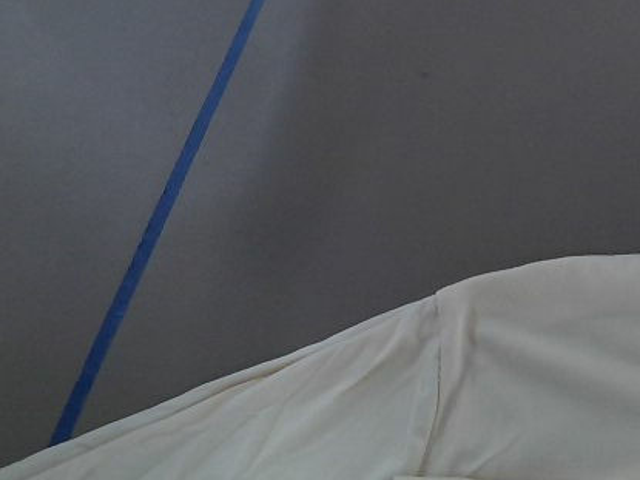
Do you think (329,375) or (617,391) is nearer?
(617,391)

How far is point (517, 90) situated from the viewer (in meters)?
0.364

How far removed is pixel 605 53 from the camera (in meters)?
0.357

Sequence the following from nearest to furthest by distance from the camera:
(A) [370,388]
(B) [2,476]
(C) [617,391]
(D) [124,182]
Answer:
(C) [617,391], (A) [370,388], (B) [2,476], (D) [124,182]

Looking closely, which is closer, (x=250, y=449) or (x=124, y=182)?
(x=250, y=449)

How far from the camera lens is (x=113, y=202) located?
0.412m

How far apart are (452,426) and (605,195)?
12.9 centimetres

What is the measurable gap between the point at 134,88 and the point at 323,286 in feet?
0.613

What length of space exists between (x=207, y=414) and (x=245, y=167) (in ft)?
0.443

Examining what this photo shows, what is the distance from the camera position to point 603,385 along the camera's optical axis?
0.948ft

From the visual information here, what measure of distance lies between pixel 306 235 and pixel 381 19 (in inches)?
5.45

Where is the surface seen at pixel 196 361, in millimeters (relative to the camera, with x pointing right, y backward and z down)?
(-60, -353, 60)

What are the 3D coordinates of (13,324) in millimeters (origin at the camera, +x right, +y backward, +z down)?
(-165, -397, 46)

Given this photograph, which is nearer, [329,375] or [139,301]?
[329,375]

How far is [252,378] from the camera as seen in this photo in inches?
13.35

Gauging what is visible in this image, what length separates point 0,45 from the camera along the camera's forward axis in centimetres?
50.1

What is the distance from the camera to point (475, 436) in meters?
0.296

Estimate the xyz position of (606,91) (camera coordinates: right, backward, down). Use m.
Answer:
(0.142, -0.347, -0.074)

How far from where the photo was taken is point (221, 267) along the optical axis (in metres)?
0.373

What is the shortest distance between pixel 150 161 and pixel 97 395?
0.444 feet

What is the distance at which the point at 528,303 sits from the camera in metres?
0.313

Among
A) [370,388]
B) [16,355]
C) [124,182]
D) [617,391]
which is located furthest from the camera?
[124,182]

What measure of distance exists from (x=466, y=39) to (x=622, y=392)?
20.5 cm
